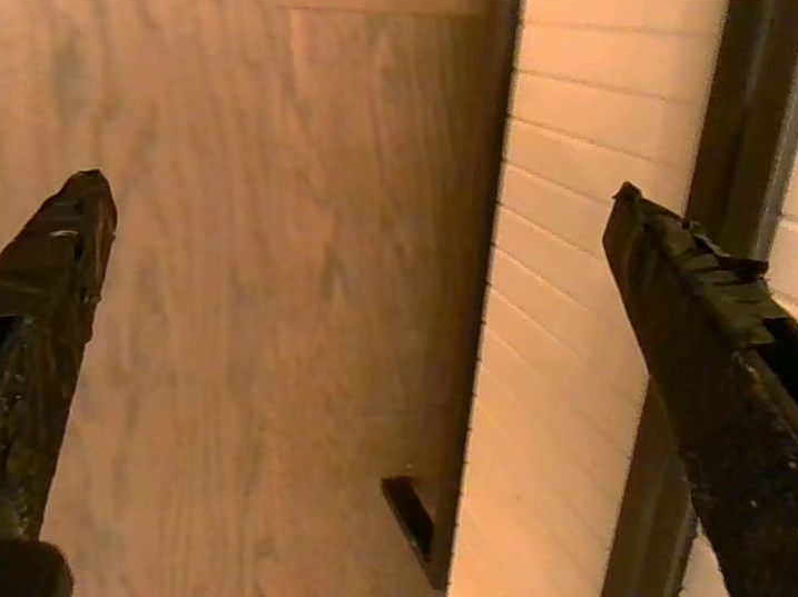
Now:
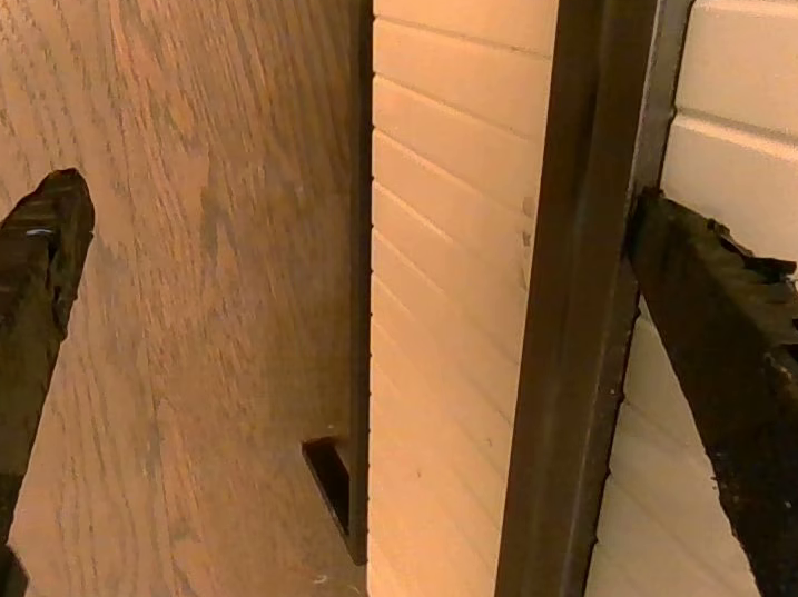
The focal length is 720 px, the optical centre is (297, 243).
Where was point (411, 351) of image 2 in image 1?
[521, 392]
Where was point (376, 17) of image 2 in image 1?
[513, 117]
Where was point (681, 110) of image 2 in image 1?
[788, 217]
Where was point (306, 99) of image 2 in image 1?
[422, 174]
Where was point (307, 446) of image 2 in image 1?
[386, 482]
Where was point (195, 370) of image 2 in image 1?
[299, 402]
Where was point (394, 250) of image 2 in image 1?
[512, 306]
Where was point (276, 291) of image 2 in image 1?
[377, 338]
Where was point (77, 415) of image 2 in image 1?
[194, 431]
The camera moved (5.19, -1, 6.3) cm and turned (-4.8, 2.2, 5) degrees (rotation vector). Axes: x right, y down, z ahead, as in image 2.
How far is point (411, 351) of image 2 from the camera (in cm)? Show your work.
Match in image 1: (521, 392)
Lens distortion: small
Without the rotation = (521, 392) rotated by (4.8, -2.2, -5) degrees = (498, 310)
Shift in x = 498 - 411 = 87 px
Pixels from centre = 498 - 297 = 201 px
Depth = (focal length · move right - pixels from centre · move ahead) / shift = (720 · 5.19 - 201 · 6.3) / 87 = (3736.8 - 1266.3) / 87 = 2470.5 / 87 = 28.4 cm
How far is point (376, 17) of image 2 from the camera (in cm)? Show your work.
Match in image 1: (513, 117)
Lens distortion: small
Without the rotation = (513, 117) rotated by (4.8, -2.2, -5) degrees = (473, 38)
Shift in x = 473 - 376 = 97 px
Pixels from centre = 473 - 297 = 176 px
Depth = (focal length · move right - pixels from centre · move ahead) / shift = (720 · 5.19 - 176 · 6.3) / 97 = (3736.8 - 1108.8) / 97 = 2628 / 97 = 27.1 cm
